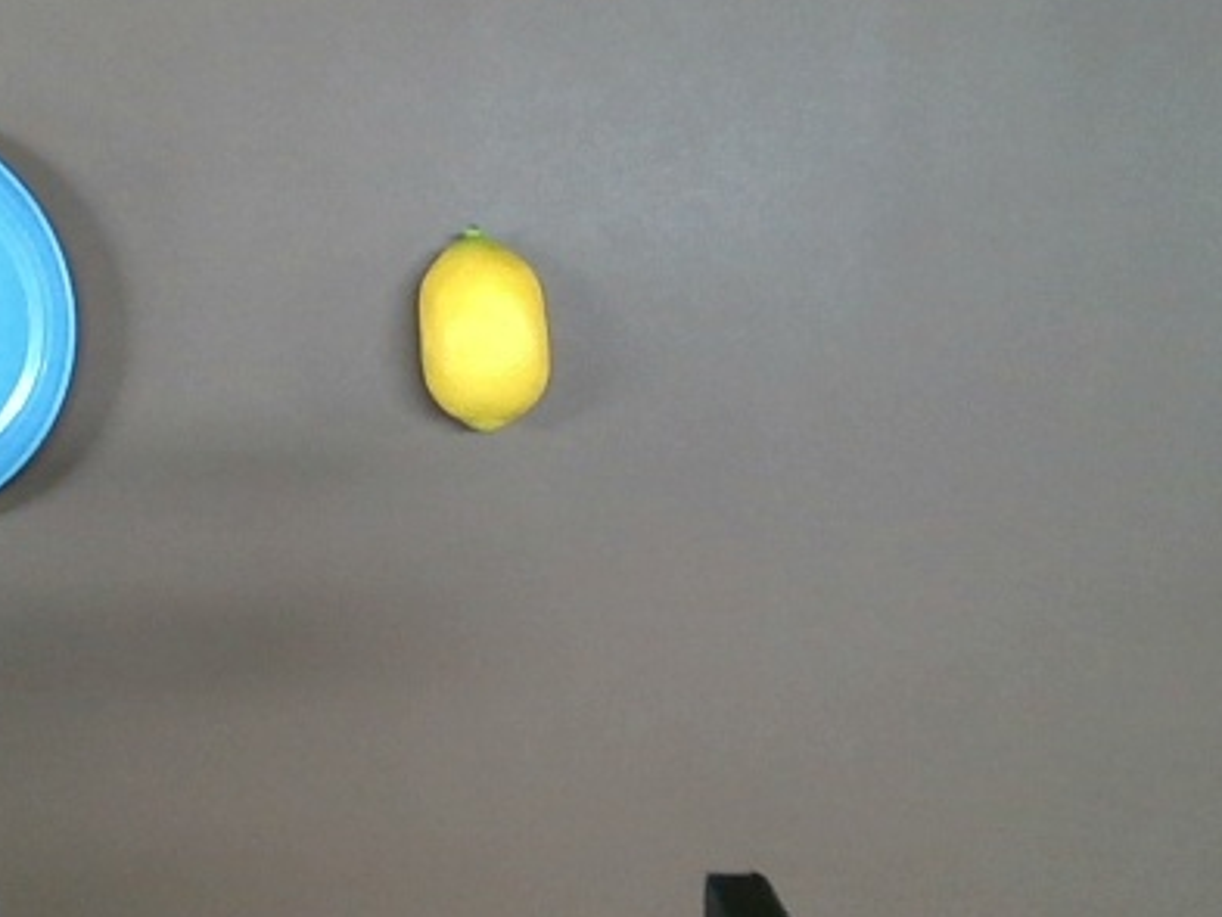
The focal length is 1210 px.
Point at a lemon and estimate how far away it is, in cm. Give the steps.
Pixel: (483, 327)
Edge pixels: (477, 228), (489, 429)
Size in pixels = √((489 - 477)² + (429 - 228)²) = 201 px
Real size ≈ 9.3 cm
Distance from the camera = focal length × real size / size in pixels = 1210 × 9.3 / 201 = 56.0 cm
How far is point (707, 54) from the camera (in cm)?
56.9
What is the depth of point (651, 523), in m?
0.599
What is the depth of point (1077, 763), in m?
0.613
